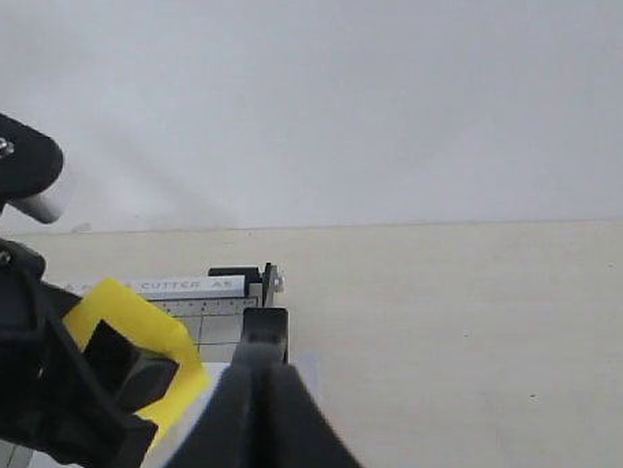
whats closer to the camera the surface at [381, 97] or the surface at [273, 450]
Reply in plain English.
The surface at [273, 450].

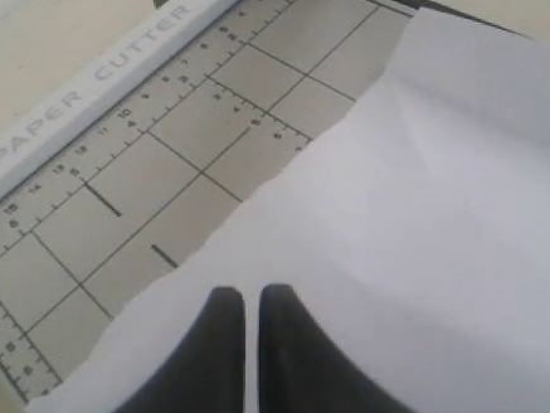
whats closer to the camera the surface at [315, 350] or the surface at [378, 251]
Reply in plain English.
The surface at [315, 350].

